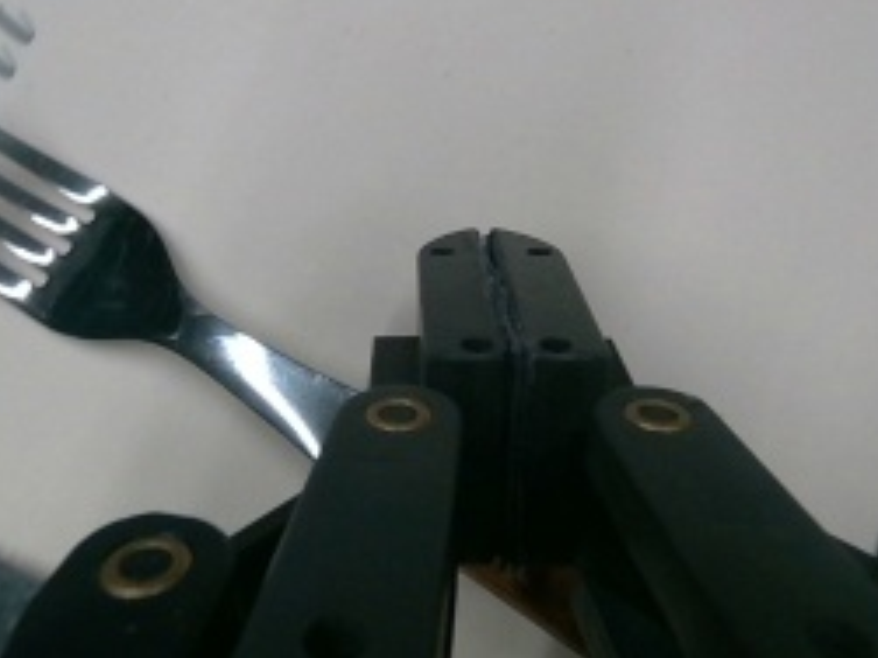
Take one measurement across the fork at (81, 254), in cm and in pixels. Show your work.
Actual size ≈ 2.5 cm
Opposite edges: (36, 320), (121, 196)
Size in the image = √((121 − 36)² + (320 − 196)²) = 150 px
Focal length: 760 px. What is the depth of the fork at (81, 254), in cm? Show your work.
Depth = focal length × actual size / size in the image = 760 × 2.5 / 150 = 12.7 cm
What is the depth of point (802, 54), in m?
0.12
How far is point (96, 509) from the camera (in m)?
0.11
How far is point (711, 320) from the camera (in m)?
0.11
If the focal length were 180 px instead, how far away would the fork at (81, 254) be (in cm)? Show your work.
Depth = focal length × actual size / size in the image = 180 × 2.5 / 150 = 3.0 cm
